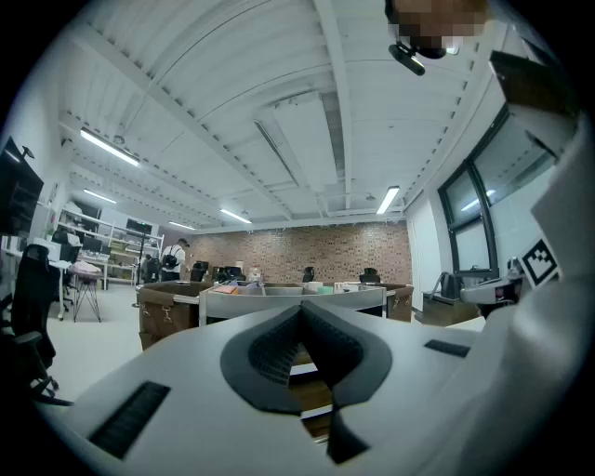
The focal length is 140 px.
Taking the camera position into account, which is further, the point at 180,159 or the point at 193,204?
the point at 193,204

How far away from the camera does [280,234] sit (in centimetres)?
444.3

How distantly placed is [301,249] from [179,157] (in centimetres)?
363.4

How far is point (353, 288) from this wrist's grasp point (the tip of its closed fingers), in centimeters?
54.8

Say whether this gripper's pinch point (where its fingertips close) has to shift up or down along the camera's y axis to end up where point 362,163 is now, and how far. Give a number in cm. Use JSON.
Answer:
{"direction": "up", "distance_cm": 132.5}

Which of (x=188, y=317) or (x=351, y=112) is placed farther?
(x=351, y=112)

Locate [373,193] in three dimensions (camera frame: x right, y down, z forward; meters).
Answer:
(1.804, -1.020, 3.087)

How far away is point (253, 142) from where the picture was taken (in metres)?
1.785

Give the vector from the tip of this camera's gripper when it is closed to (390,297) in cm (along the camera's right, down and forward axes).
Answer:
(45.1, 25.6, 48.1)

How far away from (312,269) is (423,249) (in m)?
2.613

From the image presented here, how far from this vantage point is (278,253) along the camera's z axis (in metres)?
4.303

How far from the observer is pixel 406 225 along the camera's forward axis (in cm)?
339.6

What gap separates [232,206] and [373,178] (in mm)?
3736

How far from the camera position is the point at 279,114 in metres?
1.112

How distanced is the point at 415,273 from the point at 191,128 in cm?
515.3

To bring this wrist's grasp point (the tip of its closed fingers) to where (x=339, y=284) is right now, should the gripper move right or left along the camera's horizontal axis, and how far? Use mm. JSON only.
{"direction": "right", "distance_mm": 212}

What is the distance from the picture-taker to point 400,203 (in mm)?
3246

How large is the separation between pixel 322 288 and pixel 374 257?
138.53 inches

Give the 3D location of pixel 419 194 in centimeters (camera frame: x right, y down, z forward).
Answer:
(277.4, -94.5, 255.9)

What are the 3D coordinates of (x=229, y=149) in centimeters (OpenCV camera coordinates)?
(-108.8, -136.3, 186.4)

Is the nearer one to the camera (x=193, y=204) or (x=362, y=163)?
(x=362, y=163)

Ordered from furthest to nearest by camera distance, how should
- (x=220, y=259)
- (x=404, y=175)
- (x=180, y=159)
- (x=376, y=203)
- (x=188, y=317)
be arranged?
(x=220, y=259) → (x=376, y=203) → (x=404, y=175) → (x=180, y=159) → (x=188, y=317)

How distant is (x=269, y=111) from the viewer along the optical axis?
4.270ft

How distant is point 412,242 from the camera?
10.102ft

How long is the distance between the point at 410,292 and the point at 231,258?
506.2 centimetres

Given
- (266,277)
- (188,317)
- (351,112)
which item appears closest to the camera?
(188,317)

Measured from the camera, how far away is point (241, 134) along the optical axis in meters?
1.617
